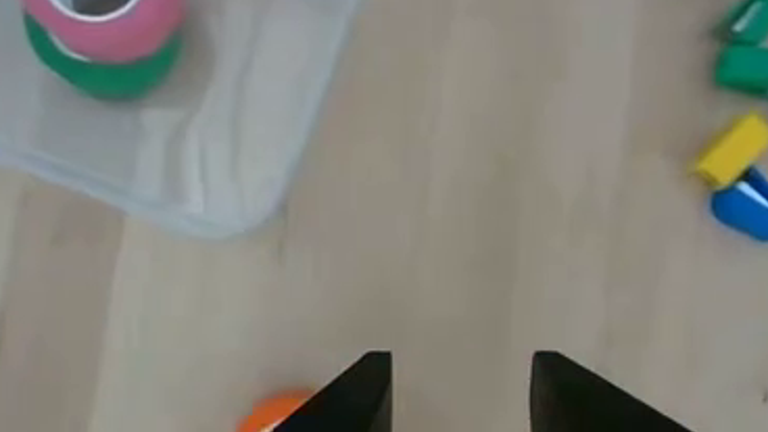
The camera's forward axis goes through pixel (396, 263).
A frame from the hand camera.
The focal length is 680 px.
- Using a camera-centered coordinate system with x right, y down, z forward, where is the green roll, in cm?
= (-12.9, -8.1, 29.7)
